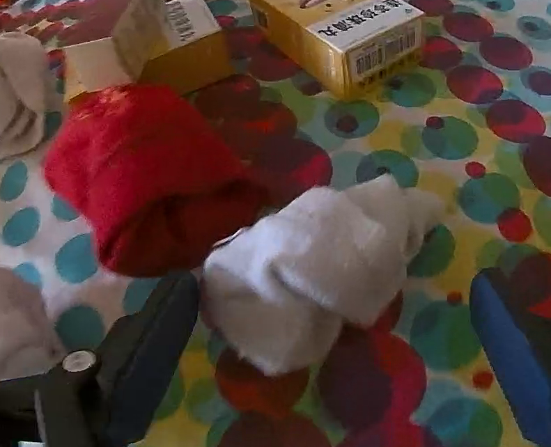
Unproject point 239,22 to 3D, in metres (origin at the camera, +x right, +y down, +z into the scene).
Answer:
(-0.025, -0.120, 0.239)

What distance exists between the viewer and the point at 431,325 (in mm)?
131

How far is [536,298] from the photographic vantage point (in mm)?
125

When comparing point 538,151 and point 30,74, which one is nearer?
point 538,151

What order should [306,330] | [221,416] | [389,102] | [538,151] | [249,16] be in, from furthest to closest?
1. [249,16]
2. [389,102]
3. [538,151]
4. [221,416]
5. [306,330]

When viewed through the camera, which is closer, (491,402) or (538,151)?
(491,402)

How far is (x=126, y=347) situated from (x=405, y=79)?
6.72 inches

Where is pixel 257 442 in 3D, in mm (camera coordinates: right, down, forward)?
(-8, 69, 122)

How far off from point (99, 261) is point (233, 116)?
0.100m

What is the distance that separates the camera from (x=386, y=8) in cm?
17.4

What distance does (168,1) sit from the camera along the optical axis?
0.230 metres

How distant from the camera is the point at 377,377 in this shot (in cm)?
12.6

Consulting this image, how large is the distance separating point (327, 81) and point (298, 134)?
0.098ft

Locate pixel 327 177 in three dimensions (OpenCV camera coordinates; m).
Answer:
(0.020, -0.018, 0.169)

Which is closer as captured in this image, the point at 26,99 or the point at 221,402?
the point at 221,402

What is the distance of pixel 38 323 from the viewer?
133mm

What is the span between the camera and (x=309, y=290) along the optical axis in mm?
103

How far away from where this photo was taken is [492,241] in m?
0.140

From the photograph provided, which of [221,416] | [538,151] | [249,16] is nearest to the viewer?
[221,416]

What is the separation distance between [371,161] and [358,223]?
0.228 feet

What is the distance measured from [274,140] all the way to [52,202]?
113mm

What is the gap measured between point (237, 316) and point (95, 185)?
65 millimetres

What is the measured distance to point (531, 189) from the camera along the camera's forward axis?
0.147 metres
